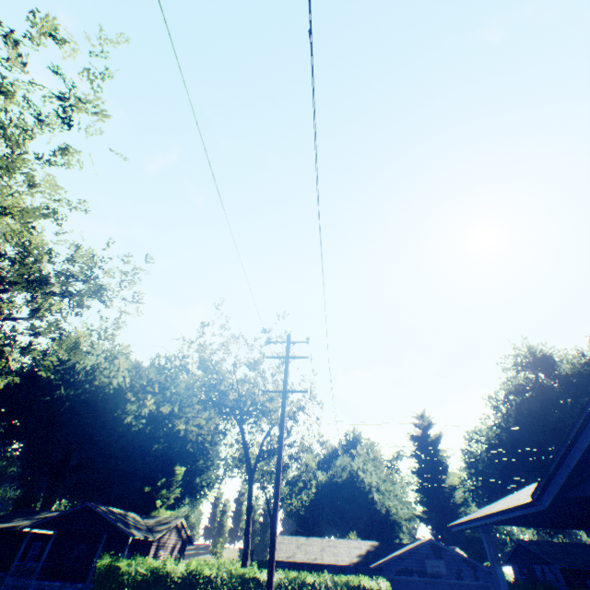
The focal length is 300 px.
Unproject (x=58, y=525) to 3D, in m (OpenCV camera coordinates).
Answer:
(-22.66, 22.04, 28.27)

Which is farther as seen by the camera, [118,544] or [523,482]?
[523,482]

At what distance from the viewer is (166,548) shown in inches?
1313

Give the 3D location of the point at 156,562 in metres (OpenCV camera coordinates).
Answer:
(-9.66, 18.64, 20.53)

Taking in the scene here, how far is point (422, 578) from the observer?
85.6 ft

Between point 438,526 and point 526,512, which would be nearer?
point 526,512

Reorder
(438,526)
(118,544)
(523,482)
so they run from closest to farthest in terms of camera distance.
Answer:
(118,544), (523,482), (438,526)

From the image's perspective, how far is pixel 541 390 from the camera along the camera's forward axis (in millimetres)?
43500

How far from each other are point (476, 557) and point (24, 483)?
74632 millimetres

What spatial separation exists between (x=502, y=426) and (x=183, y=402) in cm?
5387

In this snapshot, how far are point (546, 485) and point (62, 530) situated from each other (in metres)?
40.0

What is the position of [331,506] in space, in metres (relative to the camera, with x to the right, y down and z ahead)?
(7.20, 41.84, 58.34)

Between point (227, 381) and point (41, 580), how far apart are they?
76.8 ft

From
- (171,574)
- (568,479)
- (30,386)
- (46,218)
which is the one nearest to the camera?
(568,479)

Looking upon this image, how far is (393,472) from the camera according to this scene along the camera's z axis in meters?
75.4

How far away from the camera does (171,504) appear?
6116 cm

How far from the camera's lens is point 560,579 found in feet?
95.3

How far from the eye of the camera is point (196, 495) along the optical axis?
6531cm

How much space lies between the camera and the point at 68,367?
54.2 m

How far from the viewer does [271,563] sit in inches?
366

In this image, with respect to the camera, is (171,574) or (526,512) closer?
(526,512)

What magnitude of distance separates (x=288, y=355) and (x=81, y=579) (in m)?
36.1

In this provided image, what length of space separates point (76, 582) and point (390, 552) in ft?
101
